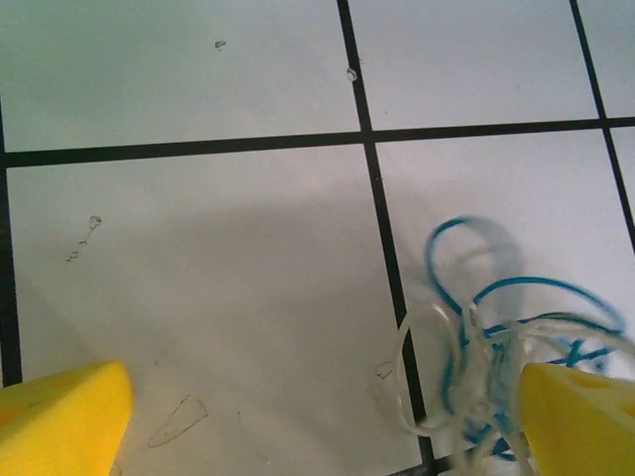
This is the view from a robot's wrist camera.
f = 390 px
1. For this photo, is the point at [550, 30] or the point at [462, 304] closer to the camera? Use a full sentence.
Of the point at [462, 304] and the point at [550, 30], the one nearer the lens is the point at [462, 304].
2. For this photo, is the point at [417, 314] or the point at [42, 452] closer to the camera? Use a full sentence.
Of the point at [42, 452] and the point at [417, 314], the one nearer the lens is the point at [42, 452].
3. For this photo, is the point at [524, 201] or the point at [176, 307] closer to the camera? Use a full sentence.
Of the point at [176, 307] and the point at [524, 201], the one nearer the lens is the point at [176, 307].
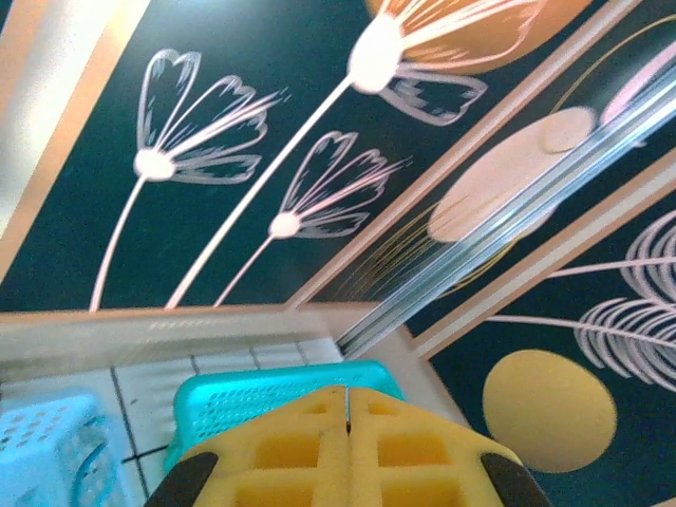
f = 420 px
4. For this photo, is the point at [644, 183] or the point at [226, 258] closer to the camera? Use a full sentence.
Of the point at [226, 258] and the point at [644, 183], the one nearer the lens is the point at [226, 258].
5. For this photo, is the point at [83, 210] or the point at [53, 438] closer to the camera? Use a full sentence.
Of the point at [53, 438] and the point at [83, 210], the one nearer the lens is the point at [83, 210].
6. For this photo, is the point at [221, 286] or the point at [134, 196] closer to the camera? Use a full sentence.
Of the point at [134, 196] and the point at [221, 286], the one nearer the lens is the point at [134, 196].
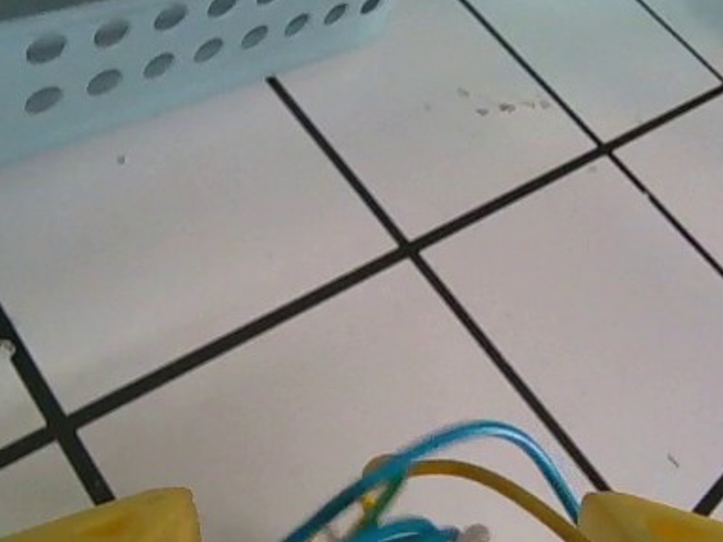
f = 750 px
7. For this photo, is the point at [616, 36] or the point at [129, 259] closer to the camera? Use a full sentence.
Of the point at [129, 259] and the point at [616, 36], the one nearer the lens is the point at [129, 259].
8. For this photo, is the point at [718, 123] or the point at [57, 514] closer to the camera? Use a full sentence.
Of the point at [57, 514] and the point at [718, 123], the one nearer the lens is the point at [57, 514].
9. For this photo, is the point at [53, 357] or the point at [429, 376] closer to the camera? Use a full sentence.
Of the point at [429, 376] and the point at [53, 357], the one nearer the lens is the point at [53, 357].
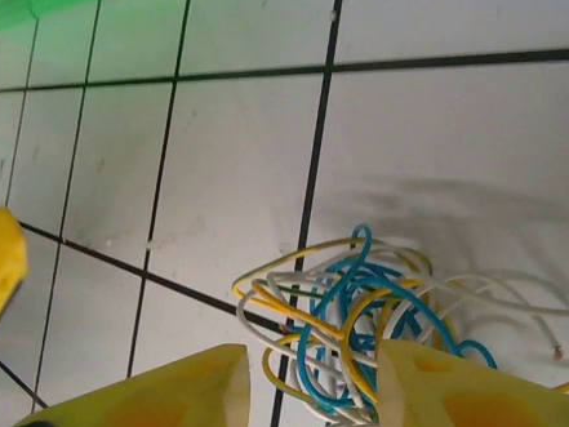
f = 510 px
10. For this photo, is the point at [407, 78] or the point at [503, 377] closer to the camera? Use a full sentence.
Of the point at [503, 377] and the point at [407, 78], the one nearer the lens is the point at [503, 377].
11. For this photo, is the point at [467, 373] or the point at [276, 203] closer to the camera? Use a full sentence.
Of the point at [276, 203] and the point at [467, 373], the one nearer the lens is the point at [467, 373].
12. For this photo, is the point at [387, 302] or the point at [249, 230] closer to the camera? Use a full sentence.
Of the point at [249, 230] and the point at [387, 302], the one nearer the lens is the point at [387, 302].
